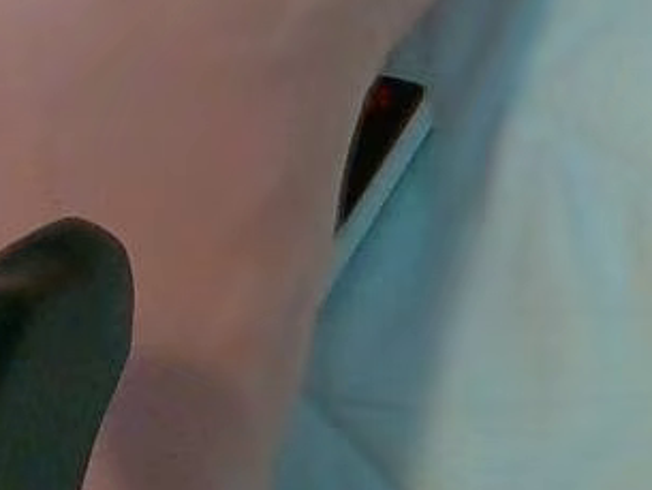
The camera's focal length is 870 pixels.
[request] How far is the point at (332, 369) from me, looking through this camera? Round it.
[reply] 23 centimetres.
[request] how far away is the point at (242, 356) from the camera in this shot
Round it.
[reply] 14 centimetres.
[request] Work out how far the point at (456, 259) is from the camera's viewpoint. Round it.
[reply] 24 centimetres.
